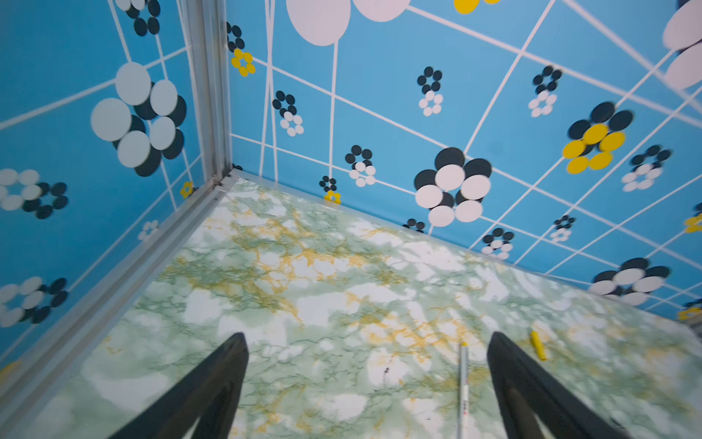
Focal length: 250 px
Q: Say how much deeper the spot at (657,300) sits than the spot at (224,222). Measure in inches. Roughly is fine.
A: The gap is 8 inches.
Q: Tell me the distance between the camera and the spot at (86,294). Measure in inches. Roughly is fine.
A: Somewhere near 12 inches.
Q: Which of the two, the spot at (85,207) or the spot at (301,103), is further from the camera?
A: That would be the spot at (301,103).
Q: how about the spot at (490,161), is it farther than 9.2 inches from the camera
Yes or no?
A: Yes.
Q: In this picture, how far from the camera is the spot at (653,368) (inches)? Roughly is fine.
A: About 18 inches.
